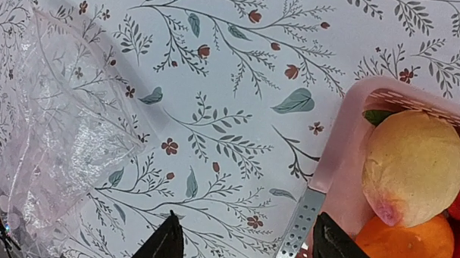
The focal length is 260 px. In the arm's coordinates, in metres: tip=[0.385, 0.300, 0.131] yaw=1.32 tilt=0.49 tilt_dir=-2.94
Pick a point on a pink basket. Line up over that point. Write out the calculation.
Pink basket: at (341, 203)
Going straight down, the gripper lands at: (278, 157)
Error right in the picture ≈ 0.055 m
Error up in the picture ≈ -0.042 m
Picture right, in the arm's axes = (cos(yaw), sin(yaw)) = (cos(1.32), sin(1.32)) = (0.248, 0.969)
Picture up, in the arm's axes = (-sin(yaw), cos(yaw)) = (-0.969, 0.248)
Move = error right × picture right + error up × picture up = 0.055 × (0.248, 0.969) + (-0.042) × (-0.969, 0.248) = (0.054, 0.043) m
Goal = tip + move = (0.385, 0.300) + (0.054, 0.043) = (0.439, 0.343) m
Distance to move = √(0.054² + 0.043²) = 0.069 m
Lined up to begin with (within 0.02 m)? 0.069 ≥ 0.02, so no
